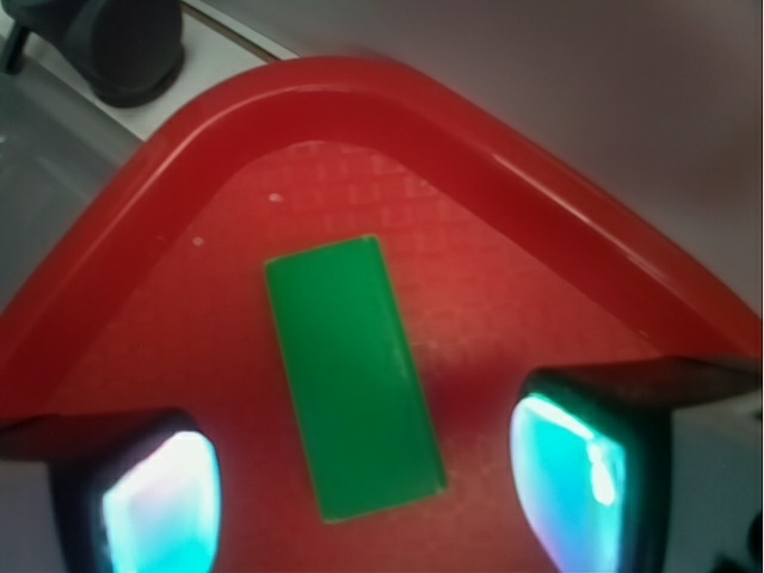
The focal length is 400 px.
Measured across, the green block at (349, 374) comes to 2.8 cm.
A ruler laid along the green block at (349, 374) would read about 5.9 cm.
From the viewpoint of this photo, the green block at (349, 374) is 8.8 cm away.
